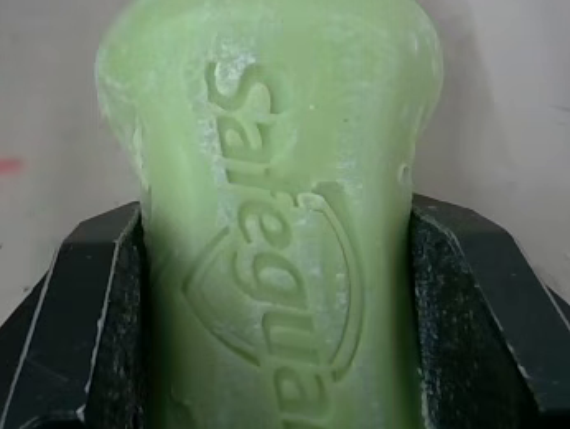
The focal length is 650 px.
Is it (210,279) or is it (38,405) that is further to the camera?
(210,279)

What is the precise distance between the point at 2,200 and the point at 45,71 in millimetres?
22

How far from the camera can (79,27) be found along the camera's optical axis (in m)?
0.102

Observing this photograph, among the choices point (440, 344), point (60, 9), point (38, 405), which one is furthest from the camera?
point (60, 9)

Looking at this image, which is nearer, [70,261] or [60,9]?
[70,261]

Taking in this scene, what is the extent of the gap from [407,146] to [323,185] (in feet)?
0.055

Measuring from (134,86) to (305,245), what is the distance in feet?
0.114

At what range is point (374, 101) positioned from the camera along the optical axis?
8.8 cm

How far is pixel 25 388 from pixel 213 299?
27mm

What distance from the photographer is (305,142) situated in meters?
0.084

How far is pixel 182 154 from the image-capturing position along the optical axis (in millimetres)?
86

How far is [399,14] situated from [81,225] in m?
0.055

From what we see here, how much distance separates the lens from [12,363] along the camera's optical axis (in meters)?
0.061

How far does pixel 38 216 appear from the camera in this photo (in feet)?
0.313

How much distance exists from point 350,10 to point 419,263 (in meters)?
0.036

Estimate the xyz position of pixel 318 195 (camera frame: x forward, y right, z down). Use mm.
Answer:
(83, 4, -3)

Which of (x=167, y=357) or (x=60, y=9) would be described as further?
(x=60, y=9)

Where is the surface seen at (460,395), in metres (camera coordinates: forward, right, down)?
(0.073, 0.019, 0.019)

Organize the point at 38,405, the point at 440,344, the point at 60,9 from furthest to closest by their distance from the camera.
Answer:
the point at 60,9
the point at 440,344
the point at 38,405

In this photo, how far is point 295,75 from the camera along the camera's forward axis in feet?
0.281

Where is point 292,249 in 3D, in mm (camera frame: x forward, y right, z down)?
(80, 1, 4)

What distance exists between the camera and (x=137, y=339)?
7.9 cm

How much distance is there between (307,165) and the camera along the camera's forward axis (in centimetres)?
8.3
